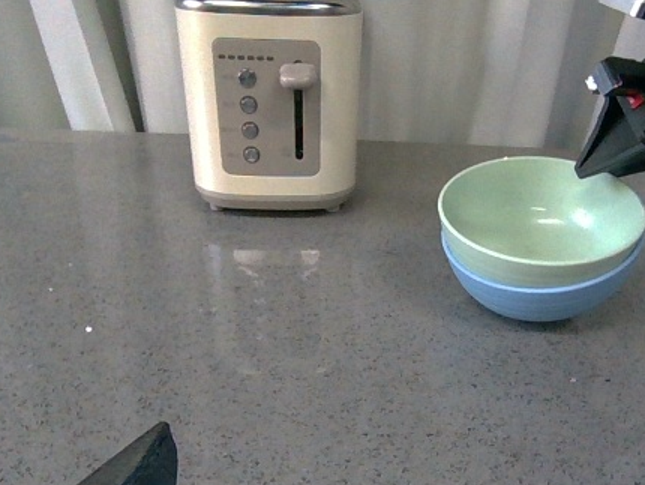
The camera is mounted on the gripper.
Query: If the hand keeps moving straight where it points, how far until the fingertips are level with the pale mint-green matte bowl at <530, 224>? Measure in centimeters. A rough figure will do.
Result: 37 centimeters
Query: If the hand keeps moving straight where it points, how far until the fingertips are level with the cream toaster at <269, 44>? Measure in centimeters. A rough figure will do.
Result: 44 centimeters
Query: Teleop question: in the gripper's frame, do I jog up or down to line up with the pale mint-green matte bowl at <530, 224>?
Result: Down
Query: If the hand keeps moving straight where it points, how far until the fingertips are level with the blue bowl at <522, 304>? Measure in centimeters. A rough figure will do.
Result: 28 centimeters
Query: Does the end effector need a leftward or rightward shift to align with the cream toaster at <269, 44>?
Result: Left
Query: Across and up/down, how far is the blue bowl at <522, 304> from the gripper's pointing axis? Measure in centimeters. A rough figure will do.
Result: Right: 10 centimeters; down: 12 centimeters
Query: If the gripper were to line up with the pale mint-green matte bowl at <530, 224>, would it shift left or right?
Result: Right
